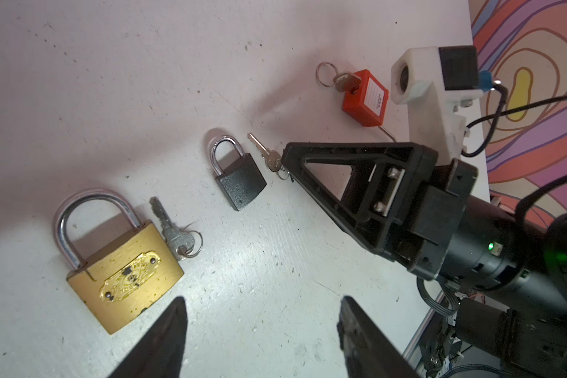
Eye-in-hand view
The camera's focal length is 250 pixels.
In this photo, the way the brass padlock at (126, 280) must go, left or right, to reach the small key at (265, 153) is right.
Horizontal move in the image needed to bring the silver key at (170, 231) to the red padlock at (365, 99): right.
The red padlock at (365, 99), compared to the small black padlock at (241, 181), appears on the right side in the image.
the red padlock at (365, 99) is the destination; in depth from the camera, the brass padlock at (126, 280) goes farther
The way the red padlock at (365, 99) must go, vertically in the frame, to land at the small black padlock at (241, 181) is down.
